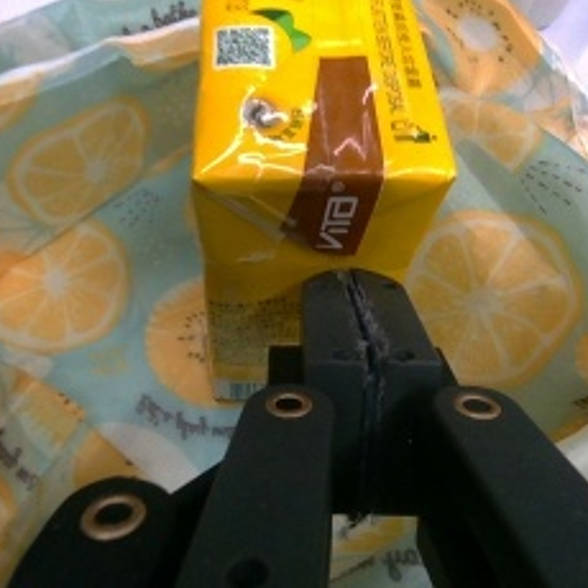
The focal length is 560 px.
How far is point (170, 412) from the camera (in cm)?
16.6
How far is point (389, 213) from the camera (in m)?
0.09
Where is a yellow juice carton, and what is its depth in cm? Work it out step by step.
Location: (323, 157)
Edge pixels: (193, 186), (448, 186)
Apparent span = 448 - 193 = 255 px
Real span ≈ 3.9 cm
Depth = focal length · real span / apparent span = 560 · 3.9 / 255 = 8.6 cm
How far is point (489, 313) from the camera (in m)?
0.14
